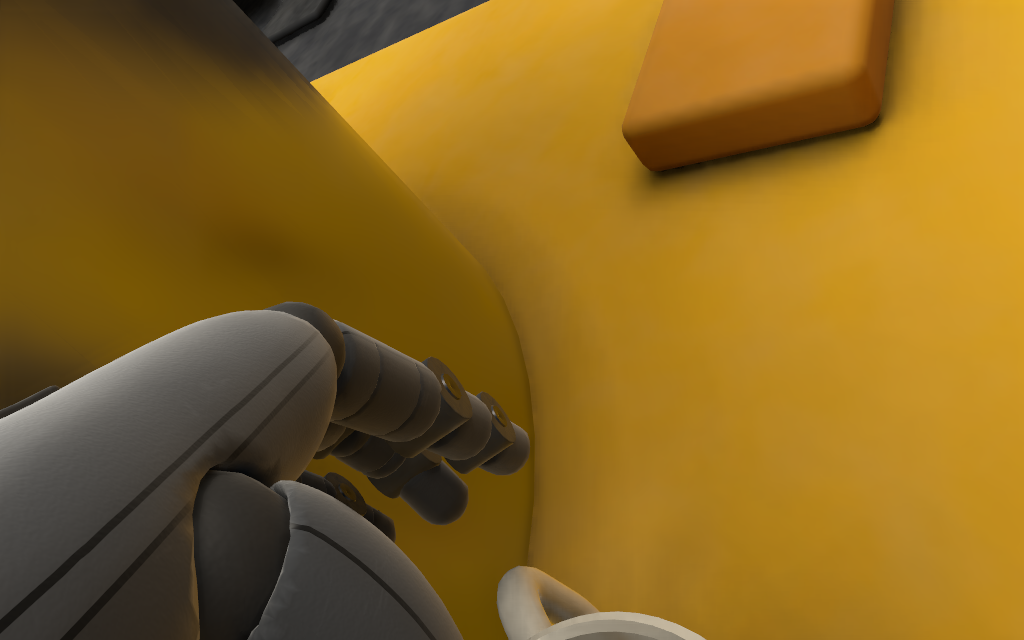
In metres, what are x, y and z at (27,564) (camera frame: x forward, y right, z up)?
(0.060, -0.038, -0.019)

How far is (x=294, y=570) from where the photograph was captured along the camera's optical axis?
0.080 metres

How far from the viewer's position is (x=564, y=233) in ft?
1.290

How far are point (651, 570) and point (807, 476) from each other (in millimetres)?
61

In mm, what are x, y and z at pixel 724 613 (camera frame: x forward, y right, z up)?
(237, 66, -92)

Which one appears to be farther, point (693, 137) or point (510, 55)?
point (510, 55)

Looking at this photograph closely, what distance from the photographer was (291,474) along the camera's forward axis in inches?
4.24

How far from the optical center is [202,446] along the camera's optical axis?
85mm

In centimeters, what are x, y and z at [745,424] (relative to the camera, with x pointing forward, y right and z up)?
(27.0, 8.3, -3.7)

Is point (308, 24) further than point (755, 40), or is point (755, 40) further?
point (308, 24)

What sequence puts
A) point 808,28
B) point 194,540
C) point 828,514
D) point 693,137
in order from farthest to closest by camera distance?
point 693,137 → point 808,28 → point 828,514 → point 194,540

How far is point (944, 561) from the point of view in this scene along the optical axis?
210 mm

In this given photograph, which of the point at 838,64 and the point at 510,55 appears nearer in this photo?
the point at 838,64

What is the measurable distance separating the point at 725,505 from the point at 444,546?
0.096 meters

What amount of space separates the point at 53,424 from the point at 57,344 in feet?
0.334

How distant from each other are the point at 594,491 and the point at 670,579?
0.158ft

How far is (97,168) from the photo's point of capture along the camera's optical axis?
0.591 ft

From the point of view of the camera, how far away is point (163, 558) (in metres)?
0.070

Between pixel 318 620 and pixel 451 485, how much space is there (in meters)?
0.131

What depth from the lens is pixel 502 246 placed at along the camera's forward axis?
41.9 centimetres

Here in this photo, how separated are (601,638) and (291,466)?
3.51 inches

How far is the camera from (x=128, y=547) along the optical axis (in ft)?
0.222

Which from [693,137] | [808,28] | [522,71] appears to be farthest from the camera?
[522,71]
